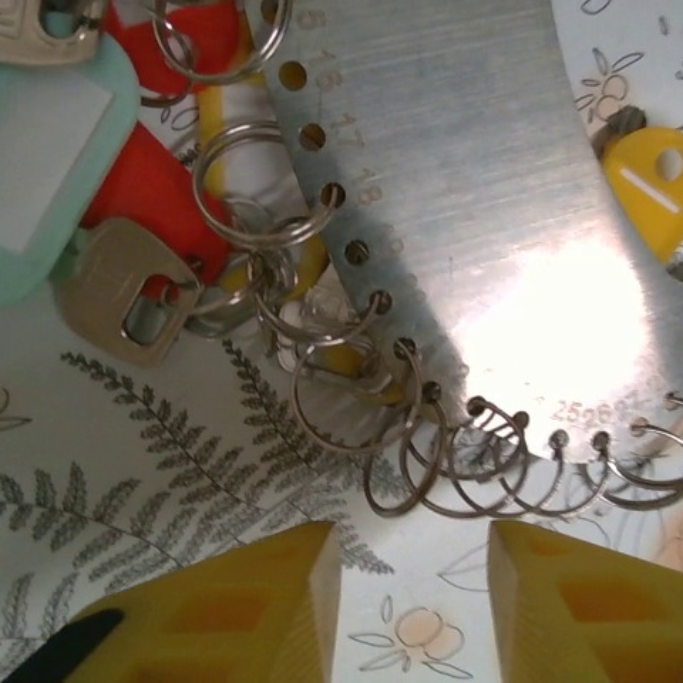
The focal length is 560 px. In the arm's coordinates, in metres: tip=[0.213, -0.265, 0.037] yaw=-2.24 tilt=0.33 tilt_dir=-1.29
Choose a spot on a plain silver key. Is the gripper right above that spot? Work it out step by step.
Plain silver key: pixel (123, 292)
Where the gripper would land: (392, 485)
Error right in the picture ≈ -0.048 m
Error up in the picture ≈ 0.043 m
Picture right, in the arm's axes = (cos(yaw), sin(yaw)) = (cos(-2.24), sin(-2.24)) = (-0.620, -0.784)
Picture up, in the arm's axes = (-sin(yaw), cos(yaw)) = (0.784, -0.620)
Move = error right × picture right + error up × picture up = -0.048 × (-0.620, -0.784) + 0.043 × (0.784, -0.620) = (0.063, 0.011) m
Goal = tip + move = (0.213, -0.265) + (0.063, 0.011) = (0.276, -0.254) m
Length of the move = √(0.063² + 0.011²) = 0.064 m
Lined up (within 0.02 m)? 0.064 ≥ 0.02, so no
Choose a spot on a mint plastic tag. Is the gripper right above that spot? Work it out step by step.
Mint plastic tag: pixel (30, 157)
Where the gripper would land: (392, 485)
Error right in the picture ≈ -0.061 m
Error up in the picture ≈ 0.065 m
Picture right, in the arm's axes = (cos(yaw), sin(yaw)) = (cos(-2.24), sin(-2.24)) = (-0.620, -0.784)
Picture up, in the arm's axes = (-sin(yaw), cos(yaw)) = (0.784, -0.620)
Move = error right × picture right + error up × picture up = -0.061 × (-0.620, -0.784) + 0.065 × (0.784, -0.620) = (0.089, 0.008) m
Goal = tip + move = (0.213, -0.265) + (0.089, 0.008) = (0.302, -0.257) m
Length of the move = √(0.089² + 0.008²) = 0.089 m
Lined up (within 0.02 m)? 0.089 ≥ 0.02, so no
